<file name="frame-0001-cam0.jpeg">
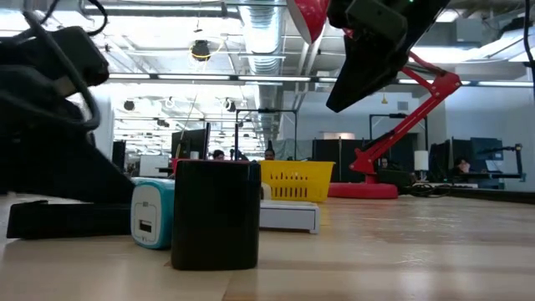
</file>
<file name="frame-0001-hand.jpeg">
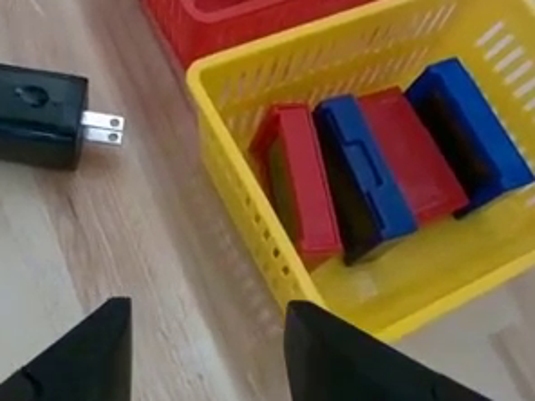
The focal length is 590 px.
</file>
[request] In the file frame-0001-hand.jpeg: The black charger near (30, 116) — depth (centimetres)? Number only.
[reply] 20.7
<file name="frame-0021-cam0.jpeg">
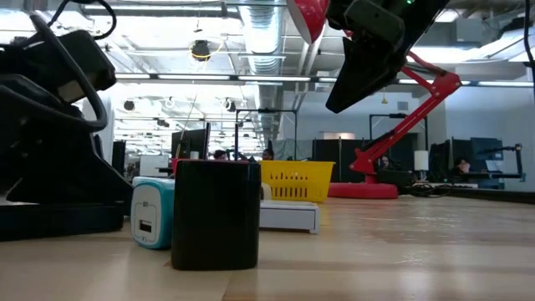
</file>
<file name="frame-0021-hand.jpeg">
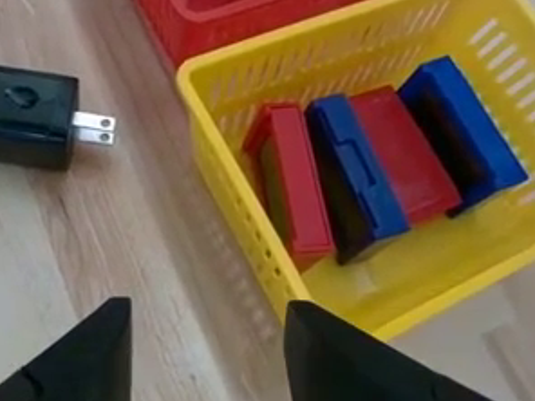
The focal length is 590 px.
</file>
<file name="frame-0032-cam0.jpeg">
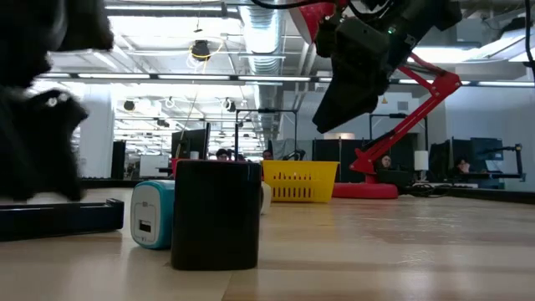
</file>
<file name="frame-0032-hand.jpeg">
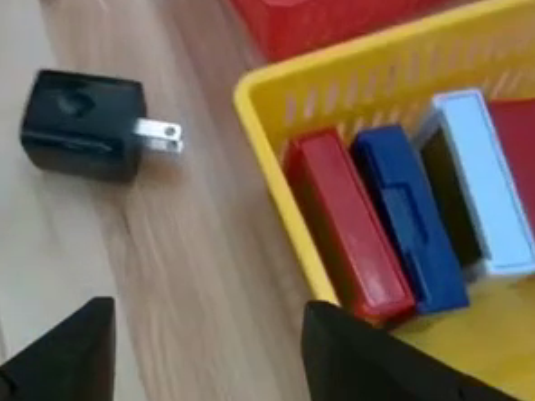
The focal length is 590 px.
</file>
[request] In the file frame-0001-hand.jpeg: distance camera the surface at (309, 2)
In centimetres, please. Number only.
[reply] 24.5
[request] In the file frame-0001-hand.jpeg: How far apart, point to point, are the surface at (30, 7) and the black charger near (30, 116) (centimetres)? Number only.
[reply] 8.4
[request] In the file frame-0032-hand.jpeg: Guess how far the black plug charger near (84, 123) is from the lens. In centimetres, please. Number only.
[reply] 19.5
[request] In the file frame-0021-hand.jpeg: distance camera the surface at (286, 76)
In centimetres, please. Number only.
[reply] 24.3
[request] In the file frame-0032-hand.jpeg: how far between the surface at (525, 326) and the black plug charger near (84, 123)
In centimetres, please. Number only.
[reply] 16.5
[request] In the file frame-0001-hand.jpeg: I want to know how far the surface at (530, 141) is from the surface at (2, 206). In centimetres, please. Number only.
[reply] 22.6
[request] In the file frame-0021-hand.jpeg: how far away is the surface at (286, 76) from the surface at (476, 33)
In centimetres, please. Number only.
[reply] 9.2
